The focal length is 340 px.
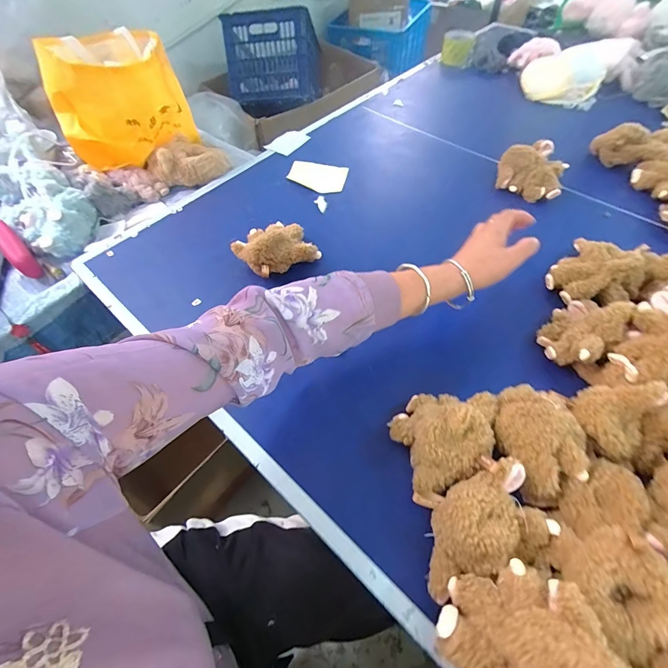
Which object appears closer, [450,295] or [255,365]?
[255,365]

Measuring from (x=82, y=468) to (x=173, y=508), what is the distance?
20.71 inches

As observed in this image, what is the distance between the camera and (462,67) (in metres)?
0.960

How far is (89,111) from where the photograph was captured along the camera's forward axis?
625mm

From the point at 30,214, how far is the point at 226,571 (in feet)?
2.179

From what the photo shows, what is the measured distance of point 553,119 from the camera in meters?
0.872

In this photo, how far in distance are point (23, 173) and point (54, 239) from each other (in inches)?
5.57

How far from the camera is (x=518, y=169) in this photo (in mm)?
652

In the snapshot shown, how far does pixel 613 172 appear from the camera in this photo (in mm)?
700

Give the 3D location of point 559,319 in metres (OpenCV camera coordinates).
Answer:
(0.318, -0.020, 0.483)

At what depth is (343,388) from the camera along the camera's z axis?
466mm

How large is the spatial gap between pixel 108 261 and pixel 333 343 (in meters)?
0.464

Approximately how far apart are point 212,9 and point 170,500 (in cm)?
186.6

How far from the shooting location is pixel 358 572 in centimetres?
35.1

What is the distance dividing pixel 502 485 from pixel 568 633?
0.112 m

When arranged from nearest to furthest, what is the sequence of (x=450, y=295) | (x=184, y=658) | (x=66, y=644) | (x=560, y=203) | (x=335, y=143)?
(x=66, y=644)
(x=184, y=658)
(x=450, y=295)
(x=560, y=203)
(x=335, y=143)

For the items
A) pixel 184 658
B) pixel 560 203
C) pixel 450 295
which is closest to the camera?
pixel 184 658

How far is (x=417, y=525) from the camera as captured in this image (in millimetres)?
369

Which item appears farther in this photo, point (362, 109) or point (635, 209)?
point (362, 109)

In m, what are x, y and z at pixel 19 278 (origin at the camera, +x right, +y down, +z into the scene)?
(-0.539, -0.095, 0.587)

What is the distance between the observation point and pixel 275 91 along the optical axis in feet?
4.602

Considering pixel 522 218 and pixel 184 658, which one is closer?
pixel 184 658

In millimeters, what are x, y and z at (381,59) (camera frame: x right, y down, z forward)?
(244, -1424, 1779)
